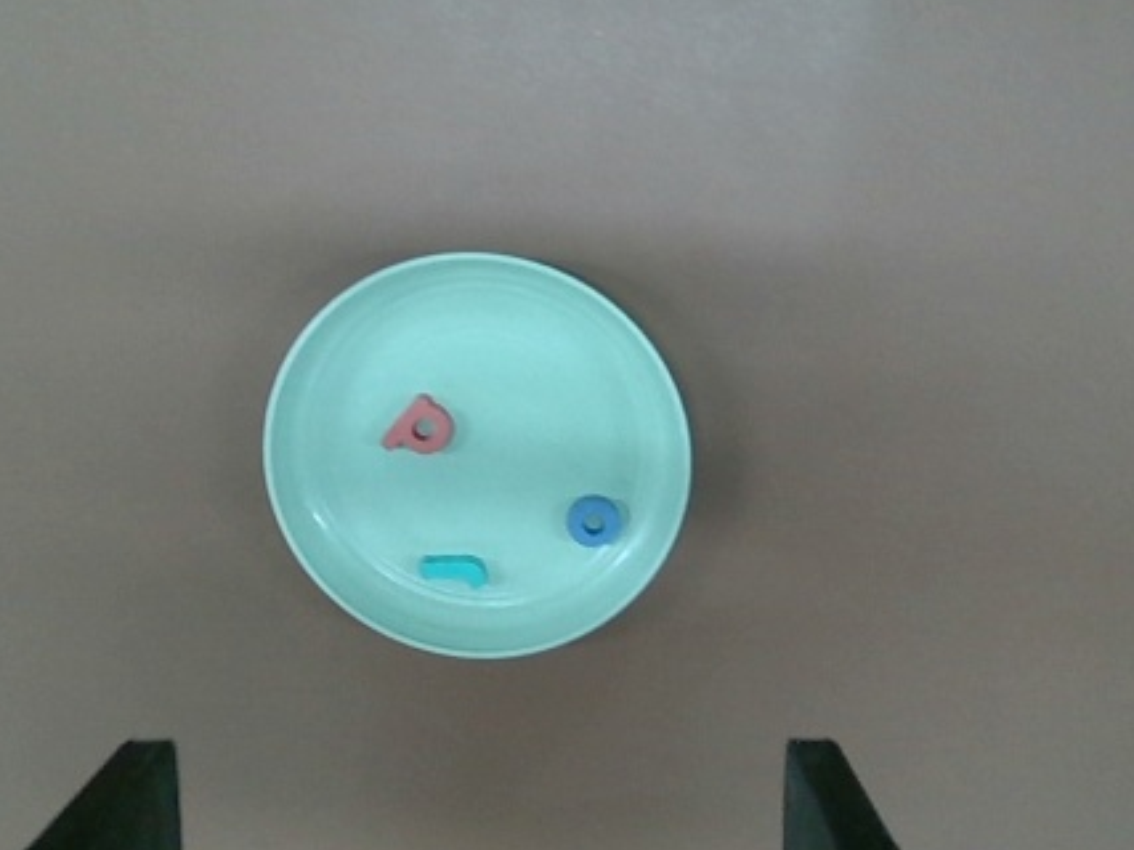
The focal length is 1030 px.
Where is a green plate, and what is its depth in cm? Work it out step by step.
Position in the image: (561, 402)
Opposite edges: (327, 306), (626, 605)
Span in pixels = √((626 − 327)² + (605 − 306)²) = 423 px
Actual span ≈ 19.9 cm
Depth = focal length × actual span ÷ span in pixels = 1030 × 19.9 ÷ 423 = 48.5 cm
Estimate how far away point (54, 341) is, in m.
0.501
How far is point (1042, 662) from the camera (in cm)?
51.9
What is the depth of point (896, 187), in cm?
46.7
